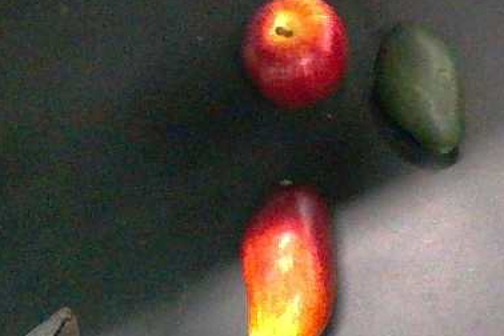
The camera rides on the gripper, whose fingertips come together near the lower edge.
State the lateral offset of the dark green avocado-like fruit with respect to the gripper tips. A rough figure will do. Should be 4 inches right.
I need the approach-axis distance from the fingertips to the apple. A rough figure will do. 12 inches forward.
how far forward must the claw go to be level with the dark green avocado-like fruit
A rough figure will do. 11 inches forward.
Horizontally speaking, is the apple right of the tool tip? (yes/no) yes
